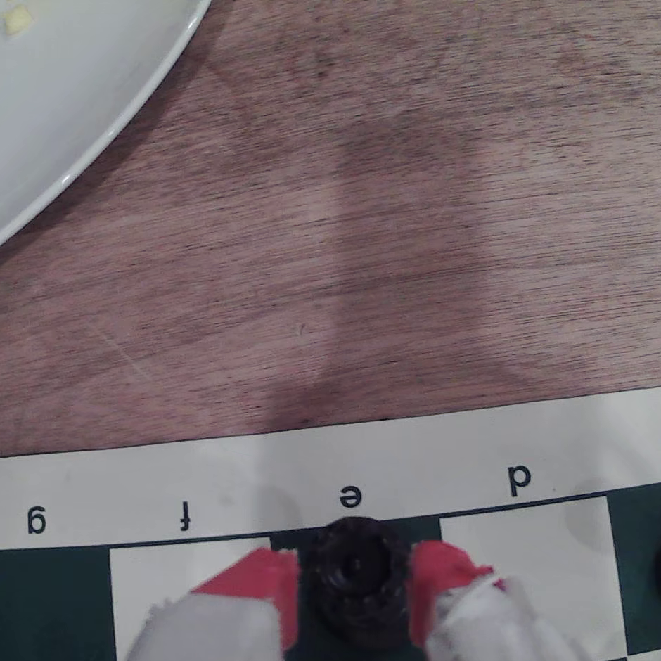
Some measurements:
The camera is 18.6 cm above the tabletop.
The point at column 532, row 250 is 0.0 cm above the tabletop.
